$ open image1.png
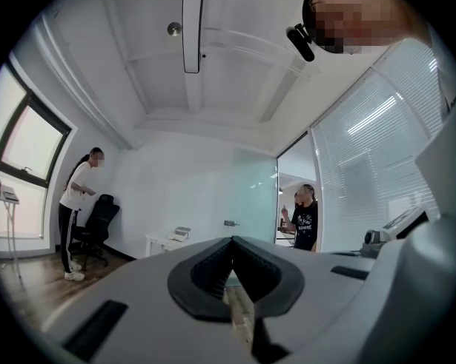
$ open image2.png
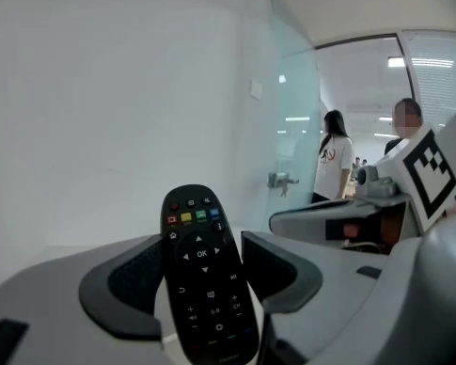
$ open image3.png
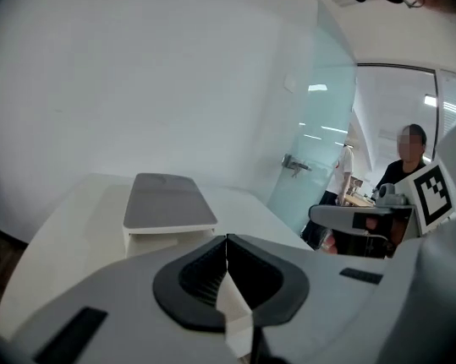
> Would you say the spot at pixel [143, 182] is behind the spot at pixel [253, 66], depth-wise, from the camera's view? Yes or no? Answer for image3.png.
no
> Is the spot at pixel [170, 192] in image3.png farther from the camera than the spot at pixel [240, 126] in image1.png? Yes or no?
no
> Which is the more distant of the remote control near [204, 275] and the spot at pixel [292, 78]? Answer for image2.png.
the spot at pixel [292, 78]
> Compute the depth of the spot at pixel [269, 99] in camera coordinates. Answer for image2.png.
0.71 m
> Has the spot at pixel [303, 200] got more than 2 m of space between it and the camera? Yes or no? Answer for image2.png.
no
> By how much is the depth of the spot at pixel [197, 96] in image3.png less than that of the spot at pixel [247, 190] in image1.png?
1.42 m
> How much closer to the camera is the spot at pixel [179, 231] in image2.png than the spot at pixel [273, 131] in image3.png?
0.56 m
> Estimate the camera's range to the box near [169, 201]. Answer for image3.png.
0.30 m
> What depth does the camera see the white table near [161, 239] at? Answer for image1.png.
1.02 m
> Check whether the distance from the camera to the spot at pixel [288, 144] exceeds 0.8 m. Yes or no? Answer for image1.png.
yes
